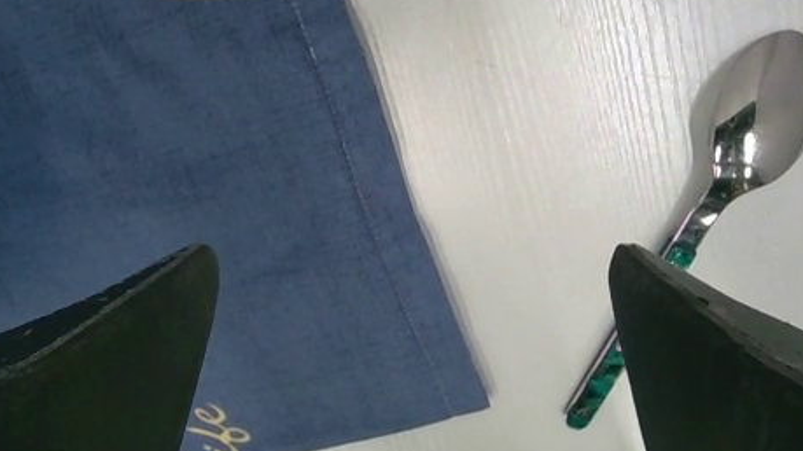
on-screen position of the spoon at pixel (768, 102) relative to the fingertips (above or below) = above
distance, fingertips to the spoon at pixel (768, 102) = 19.4cm
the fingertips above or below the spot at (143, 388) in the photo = above
